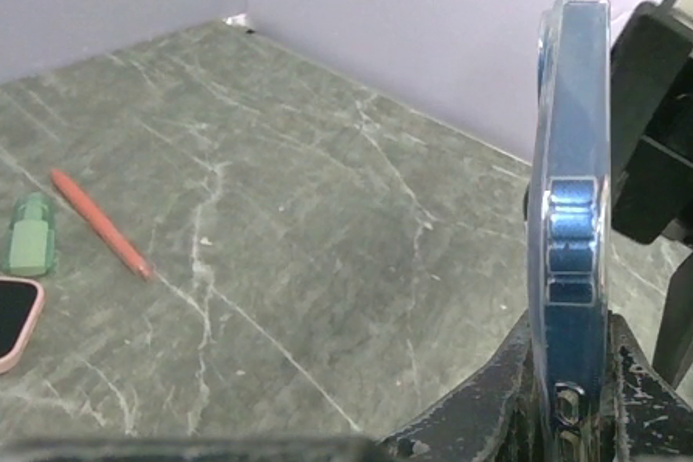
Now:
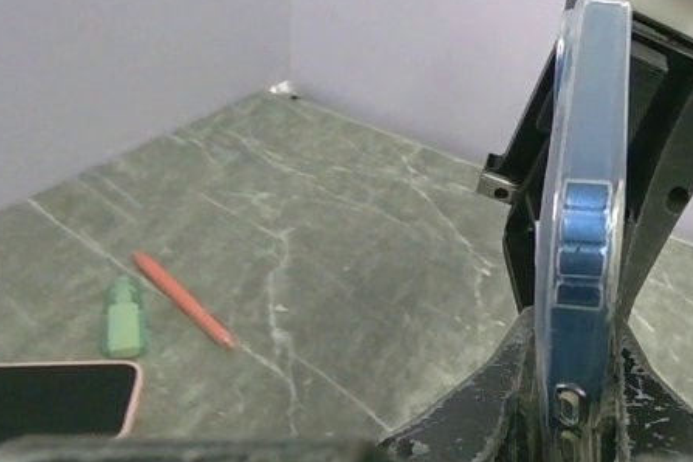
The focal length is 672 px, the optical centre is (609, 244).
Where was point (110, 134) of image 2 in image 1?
[40, 45]
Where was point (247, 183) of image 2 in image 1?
[186, 112]
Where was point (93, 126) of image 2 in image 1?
[20, 34]
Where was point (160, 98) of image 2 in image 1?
[99, 14]
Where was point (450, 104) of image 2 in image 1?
[412, 54]
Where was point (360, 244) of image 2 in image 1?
[299, 185]
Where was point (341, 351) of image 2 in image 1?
[265, 290]
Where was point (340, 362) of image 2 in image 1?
[261, 300]
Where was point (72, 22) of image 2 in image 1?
out of view
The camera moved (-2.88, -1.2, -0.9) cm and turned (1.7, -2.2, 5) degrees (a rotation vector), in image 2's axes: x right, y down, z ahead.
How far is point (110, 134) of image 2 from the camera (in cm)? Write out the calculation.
In image 1: (40, 45)
Lens distortion: too large to triangulate
Depth ~ 65.5 cm
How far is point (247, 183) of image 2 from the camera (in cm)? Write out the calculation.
In image 1: (186, 112)
Lens distortion: small
Without the rotation = (186, 112) rotated by (-1.7, 2.2, -5) degrees = (214, 171)
Parallax in x = 214 - 247 = -33 px
Pixels from centre = 214 - 609 = -395 px
Depth = (focal length * move right - pixels from centre * move ahead) / parallax = (672 * (-2.88) - (-395) * (-0.9)) / (-33) = (-1935.36 - 355.5) / (-33) = -2290.86 / (-33) = 69.4 cm
